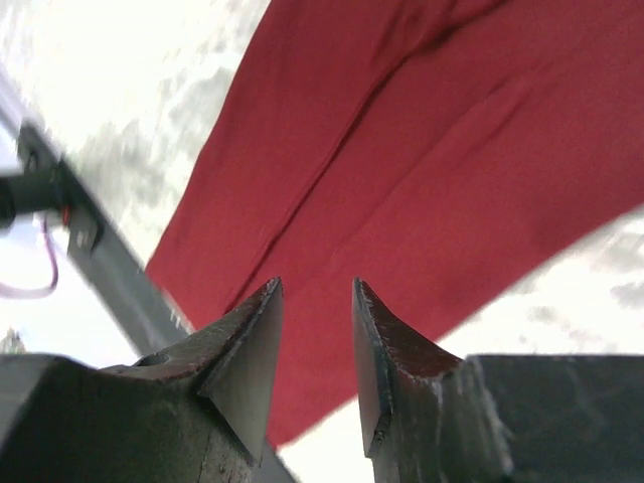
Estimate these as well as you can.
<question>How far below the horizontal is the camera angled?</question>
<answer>approximately 52°</answer>
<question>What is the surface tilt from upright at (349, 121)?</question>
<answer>approximately 83°</answer>
